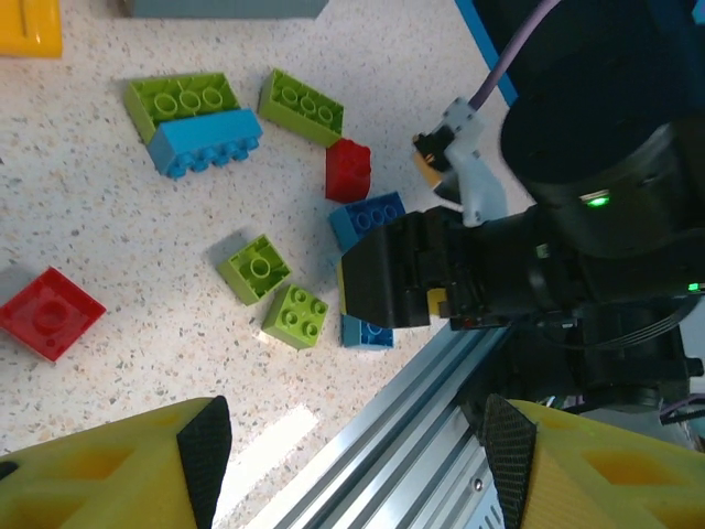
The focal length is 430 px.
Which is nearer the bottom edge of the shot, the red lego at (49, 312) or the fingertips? The fingertips
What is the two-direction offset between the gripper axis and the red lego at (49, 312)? 14.1cm left; 3.5cm down
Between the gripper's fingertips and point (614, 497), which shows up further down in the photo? Point (614, 497)
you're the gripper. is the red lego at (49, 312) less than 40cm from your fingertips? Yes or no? Yes
